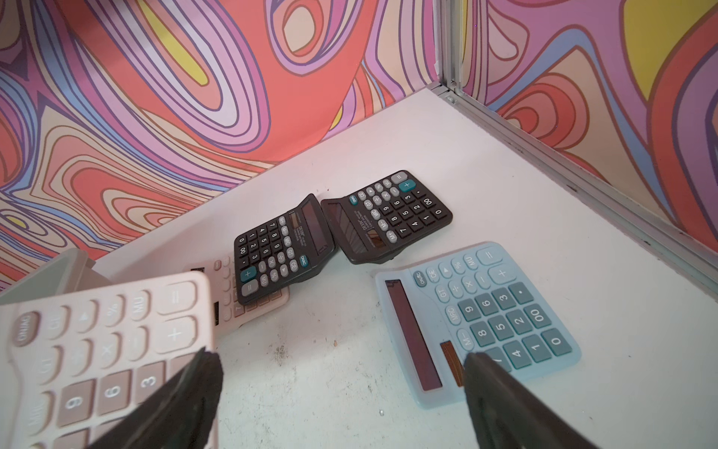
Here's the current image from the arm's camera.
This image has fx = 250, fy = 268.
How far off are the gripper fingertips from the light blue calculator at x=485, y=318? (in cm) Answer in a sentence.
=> The light blue calculator at x=485, y=318 sits 19.6 cm from the gripper's fingertips.
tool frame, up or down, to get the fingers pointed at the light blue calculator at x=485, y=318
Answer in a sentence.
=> In the gripper's own frame, the vertical direction toward the light blue calculator at x=485, y=318 is down.
